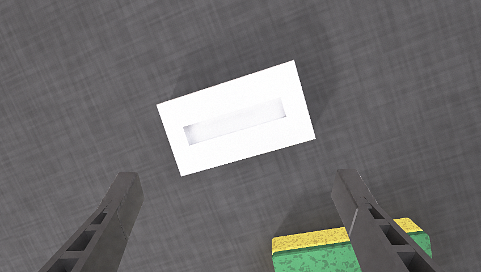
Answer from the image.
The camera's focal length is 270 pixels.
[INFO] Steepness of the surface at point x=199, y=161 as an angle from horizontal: 0°
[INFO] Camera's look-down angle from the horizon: 79°
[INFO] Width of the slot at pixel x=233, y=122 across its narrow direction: 1.4 cm
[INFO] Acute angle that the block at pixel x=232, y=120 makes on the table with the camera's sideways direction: 17°
